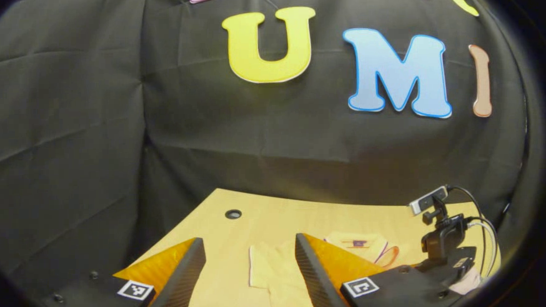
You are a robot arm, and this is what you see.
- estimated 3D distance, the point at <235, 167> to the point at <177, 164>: 12.7 in
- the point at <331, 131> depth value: 27.4 in
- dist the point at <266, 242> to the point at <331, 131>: 18.9 in
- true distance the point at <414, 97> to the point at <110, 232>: 57.7 in
